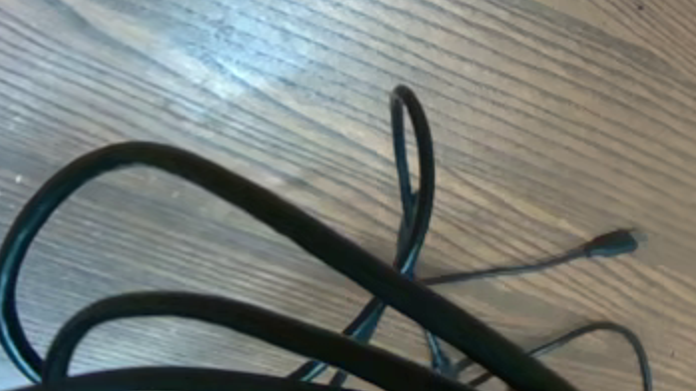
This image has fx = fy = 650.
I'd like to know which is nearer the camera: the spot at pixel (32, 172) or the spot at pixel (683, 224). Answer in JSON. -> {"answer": "spot at pixel (32, 172)"}
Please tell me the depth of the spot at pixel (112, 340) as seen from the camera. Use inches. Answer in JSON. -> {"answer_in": 13.0}
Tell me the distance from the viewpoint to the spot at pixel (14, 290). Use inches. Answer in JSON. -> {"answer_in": 12.3}
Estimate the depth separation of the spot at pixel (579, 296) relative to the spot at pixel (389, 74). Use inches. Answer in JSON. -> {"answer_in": 2.5}
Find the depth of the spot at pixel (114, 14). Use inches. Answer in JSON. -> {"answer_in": 12.0}
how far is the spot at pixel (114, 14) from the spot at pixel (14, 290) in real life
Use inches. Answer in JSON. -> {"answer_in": 5.2}
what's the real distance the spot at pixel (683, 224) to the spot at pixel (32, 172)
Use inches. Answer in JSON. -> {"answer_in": 15.4}
